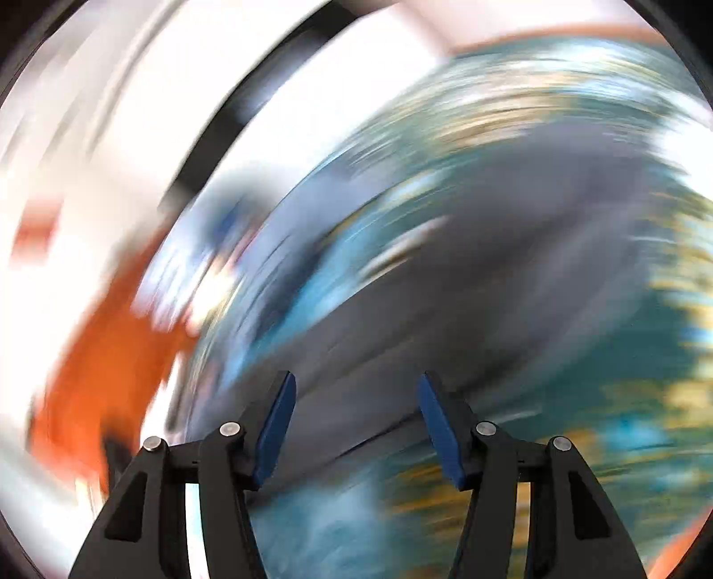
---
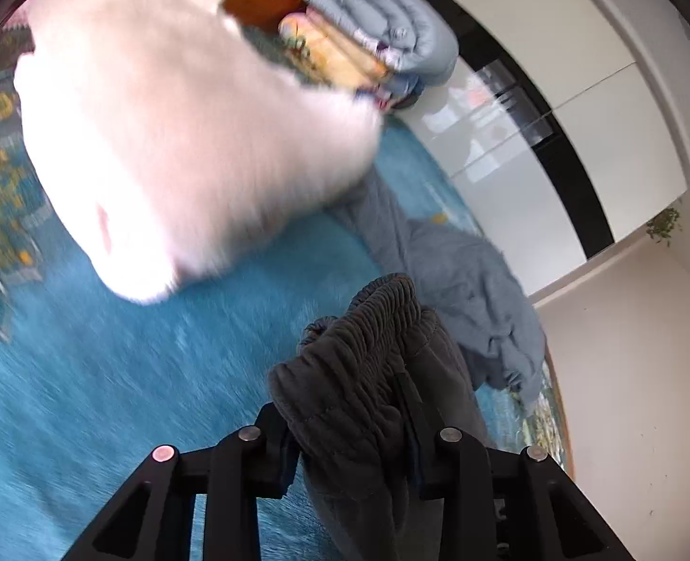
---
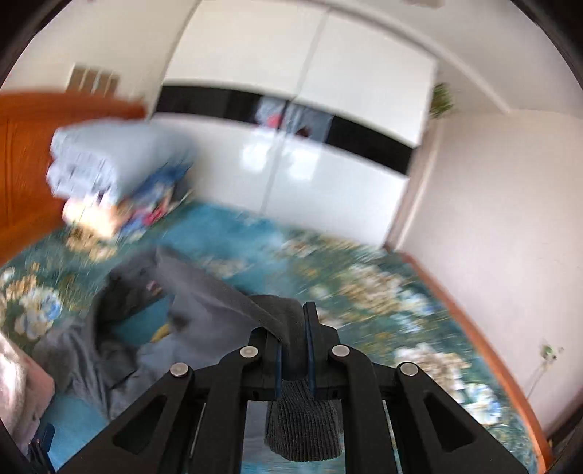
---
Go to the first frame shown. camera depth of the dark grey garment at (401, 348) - 20.9 cm
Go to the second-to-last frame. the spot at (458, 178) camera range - 162.9 cm
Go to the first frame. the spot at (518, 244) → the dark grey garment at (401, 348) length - 11.9 cm
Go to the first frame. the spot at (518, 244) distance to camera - 16.8 cm
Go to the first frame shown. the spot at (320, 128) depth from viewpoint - 151.6 cm
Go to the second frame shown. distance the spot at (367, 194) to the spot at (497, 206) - 163.2 cm
